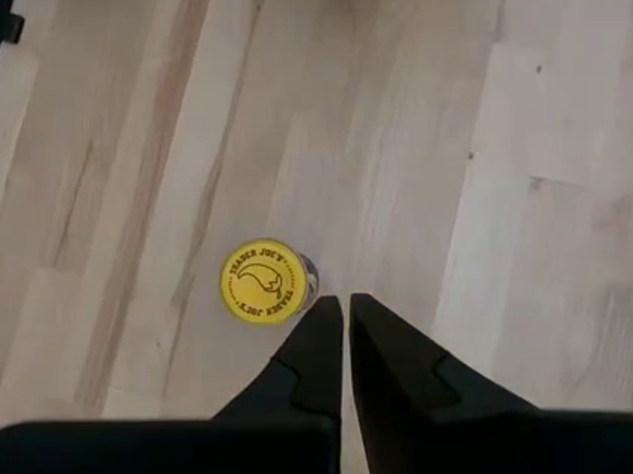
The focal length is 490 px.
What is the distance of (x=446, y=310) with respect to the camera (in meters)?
0.36

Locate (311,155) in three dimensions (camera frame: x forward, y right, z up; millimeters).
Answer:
(386, -5, 64)

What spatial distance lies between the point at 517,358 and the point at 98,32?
43.2 centimetres

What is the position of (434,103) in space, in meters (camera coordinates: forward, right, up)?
(0.382, 0.091, 0.104)

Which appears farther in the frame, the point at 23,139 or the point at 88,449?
the point at 23,139

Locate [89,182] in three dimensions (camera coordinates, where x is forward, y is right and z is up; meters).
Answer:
(0.400, -0.192, 0.046)

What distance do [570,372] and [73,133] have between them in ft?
1.42

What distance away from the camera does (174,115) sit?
0.40 m

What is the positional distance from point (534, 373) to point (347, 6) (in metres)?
0.32

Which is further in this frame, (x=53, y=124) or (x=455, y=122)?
(x=53, y=124)

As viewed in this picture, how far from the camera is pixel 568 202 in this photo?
1.201 feet

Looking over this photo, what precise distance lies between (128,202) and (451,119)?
0.27 m

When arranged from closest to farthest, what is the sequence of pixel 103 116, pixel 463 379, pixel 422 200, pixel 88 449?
pixel 88 449 → pixel 463 379 → pixel 422 200 → pixel 103 116

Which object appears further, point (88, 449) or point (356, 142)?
point (356, 142)

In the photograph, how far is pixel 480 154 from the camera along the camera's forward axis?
1.231ft

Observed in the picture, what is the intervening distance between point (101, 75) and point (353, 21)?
21.9 cm

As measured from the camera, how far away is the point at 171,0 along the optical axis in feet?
1.35

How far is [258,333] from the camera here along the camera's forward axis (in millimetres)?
375

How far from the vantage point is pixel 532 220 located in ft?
1.20

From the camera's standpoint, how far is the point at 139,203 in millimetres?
395

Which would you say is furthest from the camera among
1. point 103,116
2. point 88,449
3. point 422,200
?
point 103,116

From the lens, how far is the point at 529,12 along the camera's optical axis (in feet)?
1.26

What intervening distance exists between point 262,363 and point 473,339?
0.16m
